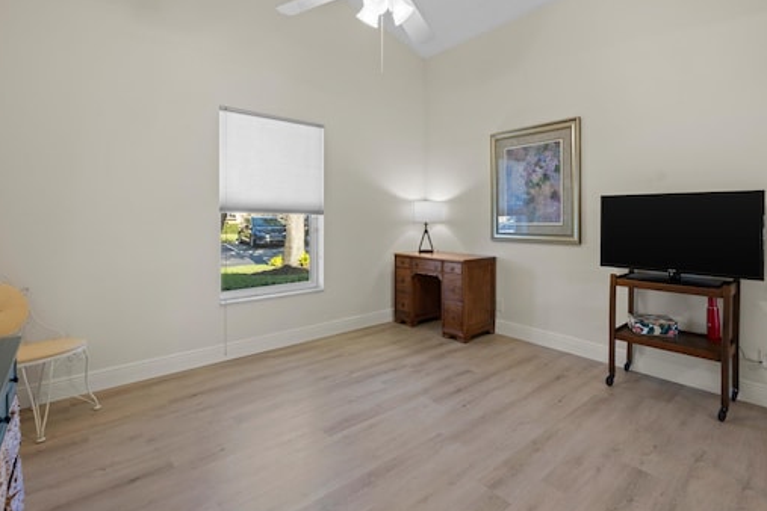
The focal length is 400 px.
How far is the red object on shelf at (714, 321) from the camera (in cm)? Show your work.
Opposite edges: (713, 297), (713, 341)
Actual size ≈ 28.5 cm
Size in the image = 341 - 297 = 44 px
Depth = focal length * actual size / size in the image = 400 * 28.5 / 44 = 259.1 cm
